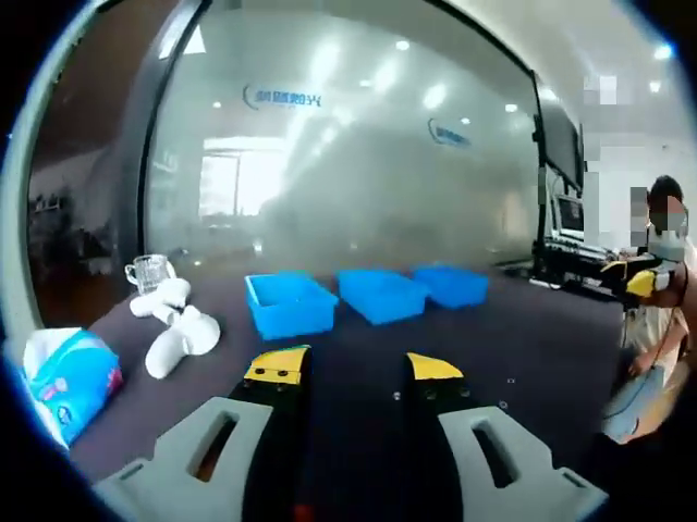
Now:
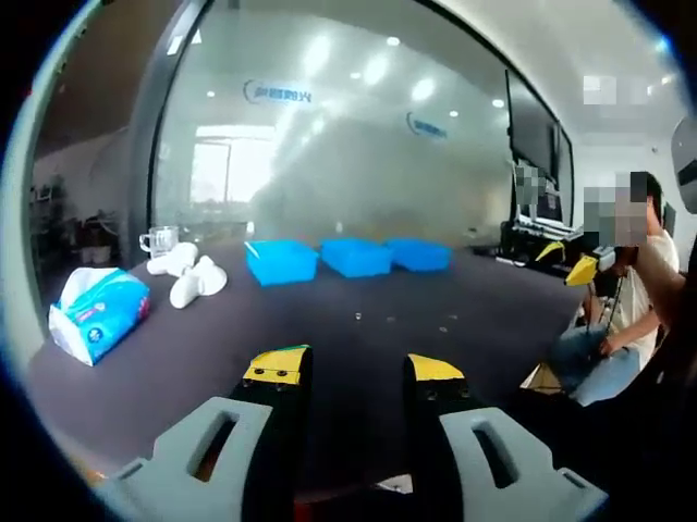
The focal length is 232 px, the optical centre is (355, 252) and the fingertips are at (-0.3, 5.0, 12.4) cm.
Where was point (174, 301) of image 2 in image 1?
[152, 371]
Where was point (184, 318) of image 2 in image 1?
[168, 387]
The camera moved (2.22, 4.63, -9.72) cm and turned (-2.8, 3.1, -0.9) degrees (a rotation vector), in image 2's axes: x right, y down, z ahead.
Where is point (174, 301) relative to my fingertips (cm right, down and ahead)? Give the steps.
In image 1: (152, 371)
Lens distortion: too large to triangulate
Depth ≈ 23.7 cm
Right of the camera ≈ -24.3 cm
Down from the camera ≈ 6.7 cm
From the fingertips = (right, down, depth) - fingertips = (-24.3, 6.7, 23.7) - (-0.3, 5.0, 12.4) = (-24.0, 1.7, 11.3) cm
Between the fingers? no
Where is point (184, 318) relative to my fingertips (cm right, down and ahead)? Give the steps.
In image 1: (168, 387)
Lens distortion: too large to triangulate
Depth ≈ 23.2 cm
Right of the camera ≈ -22.2 cm
Down from the camera ≈ 8.6 cm
From the fingertips = (right, down, depth) - fingertips = (-22.2, 8.6, 23.2) - (-0.3, 5.0, 12.4) = (-21.9, 3.6, 10.8) cm
Between the fingers? no
